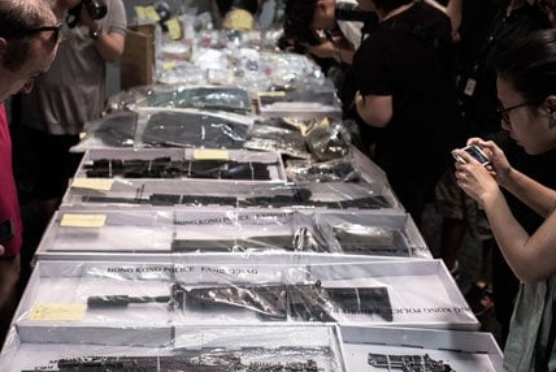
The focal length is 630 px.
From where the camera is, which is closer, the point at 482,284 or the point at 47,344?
the point at 47,344

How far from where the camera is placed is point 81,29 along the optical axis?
2.70 metres

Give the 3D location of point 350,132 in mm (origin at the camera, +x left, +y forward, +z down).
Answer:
(-315, 2792, -239)

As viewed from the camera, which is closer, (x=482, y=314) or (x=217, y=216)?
(x=217, y=216)

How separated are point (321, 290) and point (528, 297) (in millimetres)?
504

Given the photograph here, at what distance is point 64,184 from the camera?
9.69 feet

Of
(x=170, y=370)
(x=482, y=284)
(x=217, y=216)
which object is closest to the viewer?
(x=170, y=370)

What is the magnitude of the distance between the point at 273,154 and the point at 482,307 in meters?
1.15

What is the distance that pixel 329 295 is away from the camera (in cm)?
169

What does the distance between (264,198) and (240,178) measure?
140 millimetres

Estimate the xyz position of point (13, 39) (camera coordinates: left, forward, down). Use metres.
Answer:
(0.58, 1.31, -0.32)

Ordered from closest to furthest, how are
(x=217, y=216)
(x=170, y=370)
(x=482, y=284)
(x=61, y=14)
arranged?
(x=170, y=370) → (x=217, y=216) → (x=61, y=14) → (x=482, y=284)

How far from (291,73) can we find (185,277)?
2.02 m

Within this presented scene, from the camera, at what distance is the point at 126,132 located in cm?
253

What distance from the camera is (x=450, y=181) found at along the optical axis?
2746 millimetres

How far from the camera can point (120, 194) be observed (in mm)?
2095

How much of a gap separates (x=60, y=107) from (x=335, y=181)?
133 centimetres

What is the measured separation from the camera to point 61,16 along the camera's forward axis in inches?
99.4

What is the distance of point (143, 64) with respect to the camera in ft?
10.2

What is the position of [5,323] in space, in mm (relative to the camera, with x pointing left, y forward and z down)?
(912, 2061, 460)

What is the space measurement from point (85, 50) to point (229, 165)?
972mm

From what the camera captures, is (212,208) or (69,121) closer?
(212,208)

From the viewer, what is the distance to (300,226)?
1.99 metres
